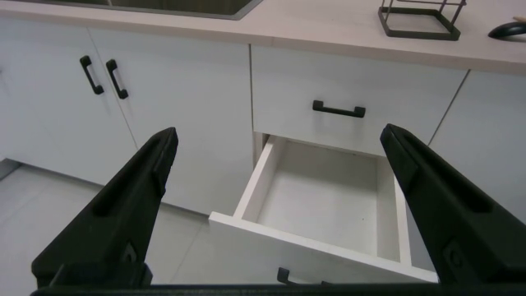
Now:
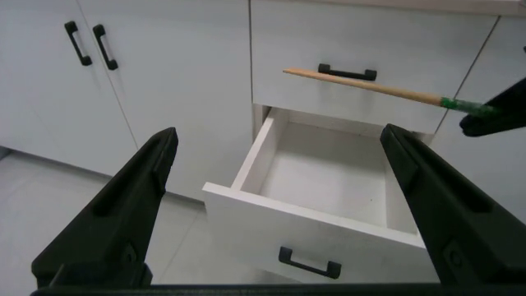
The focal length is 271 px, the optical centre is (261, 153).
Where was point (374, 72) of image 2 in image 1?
[363, 109]
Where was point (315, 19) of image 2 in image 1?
[309, 63]
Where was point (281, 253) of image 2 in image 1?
[279, 273]
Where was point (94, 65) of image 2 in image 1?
[106, 93]
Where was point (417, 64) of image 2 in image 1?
[401, 104]
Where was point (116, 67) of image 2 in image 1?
[126, 96]
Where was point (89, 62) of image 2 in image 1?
[101, 91]
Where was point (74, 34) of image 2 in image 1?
[88, 67]
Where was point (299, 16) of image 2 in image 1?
[295, 61]
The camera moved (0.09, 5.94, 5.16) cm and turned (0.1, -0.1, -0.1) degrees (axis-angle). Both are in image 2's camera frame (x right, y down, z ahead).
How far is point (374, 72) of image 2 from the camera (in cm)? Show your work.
In image 1: (363, 109)
Lens distortion: small
Without the rotation = (363, 109) rotated by (-0.1, 0.1, 0.1) degrees = (364, 110)
Disparity in y = 110 - 72 = 38 px
Pixels from centre = 110 - 153 = -43 px
Depth = (focal length · move down - pixels from centre · move ahead) / disparity = (271 · 5.94 - (-43) · 5.16) / 38 = (1609.74 - (-221.88)) / 38 = 1831.62 / 38 = 48.2 cm
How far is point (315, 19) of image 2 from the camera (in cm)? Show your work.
In image 1: (309, 63)
Lens distortion: small
Without the rotation = (309, 63) rotated by (-0.1, 0.1, 0.1) degrees = (310, 64)
Disparity in y = 64 - 19 = 45 px
Pixels from centre = 64 - 153 = -89 px
Depth = (focal length · move down - pixels from centre · move ahead) / disparity = (271 · 5.94 - (-89) · 5.16) / 45 = (1609.74 - (-459.24)) / 45 = 2068.98 / 45 = 46.0 cm
